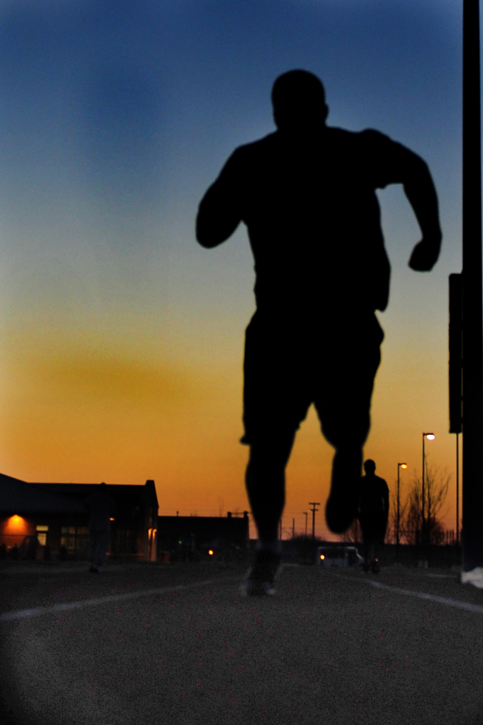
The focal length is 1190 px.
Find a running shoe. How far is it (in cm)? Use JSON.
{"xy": [262, 574], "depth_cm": 459.2}
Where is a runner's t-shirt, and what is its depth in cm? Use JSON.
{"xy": [313, 216], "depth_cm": 360.1}
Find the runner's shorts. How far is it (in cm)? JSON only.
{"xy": [310, 375], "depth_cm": 354.6}
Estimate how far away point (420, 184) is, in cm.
392.5
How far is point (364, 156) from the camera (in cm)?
376.4
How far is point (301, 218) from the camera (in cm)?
360.1
